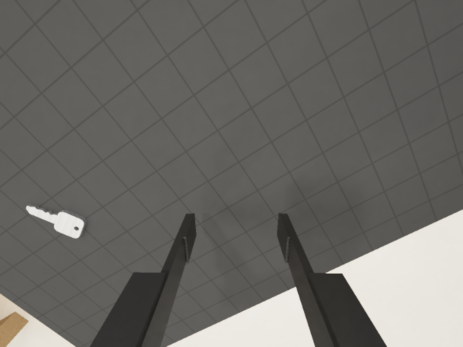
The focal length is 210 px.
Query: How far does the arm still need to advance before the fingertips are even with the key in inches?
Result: 0.5 inches
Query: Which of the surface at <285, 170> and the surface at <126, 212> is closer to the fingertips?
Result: the surface at <285, 170>
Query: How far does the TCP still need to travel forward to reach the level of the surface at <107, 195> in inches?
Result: 0.7 inches
